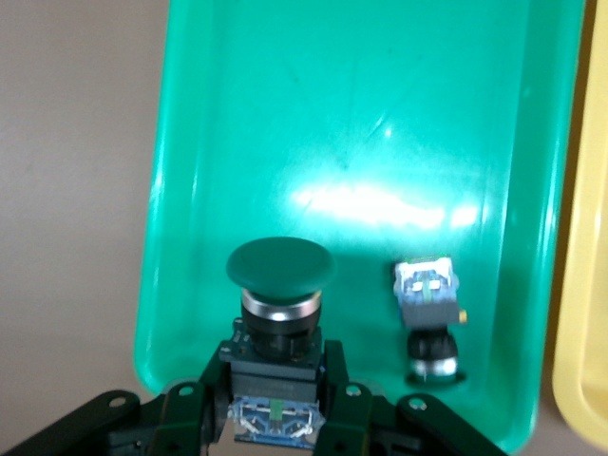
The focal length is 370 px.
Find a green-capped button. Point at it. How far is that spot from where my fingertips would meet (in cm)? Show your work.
Where the fingertips would meet: pixel (282, 363), depth ≈ 16.4 cm
Green-capped button: pixel (277, 268), depth ≈ 13.2 cm
Forward = object depth − fingertip depth = 13.2 − 16.4 = -3.2 cm
Right of the fingertips ≈ 0.1 cm
Down from the fingertips ≈ -4.6 cm
Total distance = √(forward² + right² + down²) = √((-3.2)² + 0.1² + (-4.6)²) = 5.6 cm
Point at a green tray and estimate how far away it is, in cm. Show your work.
Position in the image: (385, 132)
Edges: (152, 180), (555, 227)
Size in the image = √((555 − 152)² + (227 − 180)²) = 406 px
True size ≈ 24.4 cm
Depth = focal length × true size ÷ size in the image = 370 × 24.4 ÷ 406 = 22.2 cm
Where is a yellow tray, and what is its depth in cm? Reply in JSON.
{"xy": [581, 349], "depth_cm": 20.0}
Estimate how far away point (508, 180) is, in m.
0.231
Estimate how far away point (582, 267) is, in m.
0.200
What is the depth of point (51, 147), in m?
0.281
